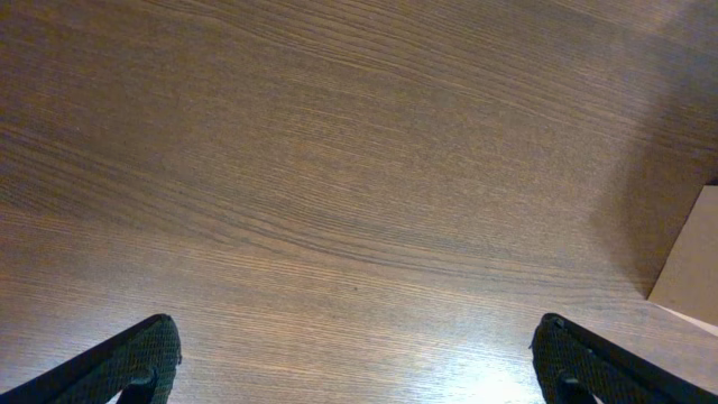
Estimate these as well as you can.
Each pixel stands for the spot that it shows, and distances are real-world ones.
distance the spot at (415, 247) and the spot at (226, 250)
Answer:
16.3 cm.
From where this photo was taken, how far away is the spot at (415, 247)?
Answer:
32.9 cm.
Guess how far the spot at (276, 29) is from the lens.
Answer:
29.4 cm.
